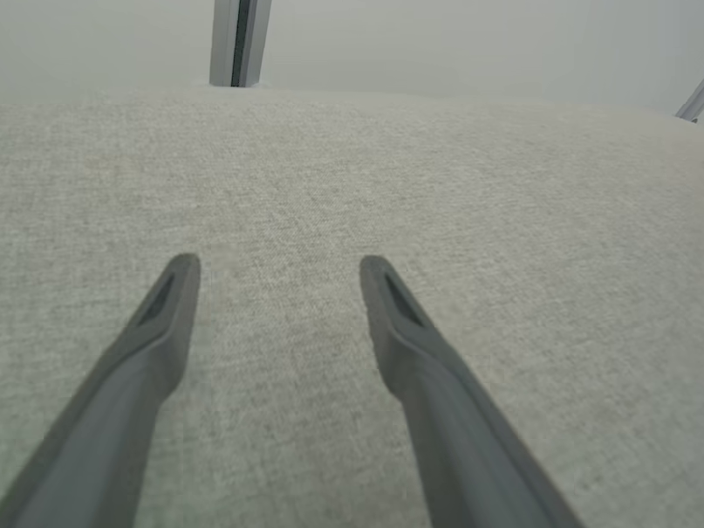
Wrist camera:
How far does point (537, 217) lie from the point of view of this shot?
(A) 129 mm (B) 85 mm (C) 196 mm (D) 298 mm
(C)
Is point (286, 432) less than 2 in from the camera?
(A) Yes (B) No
(B)
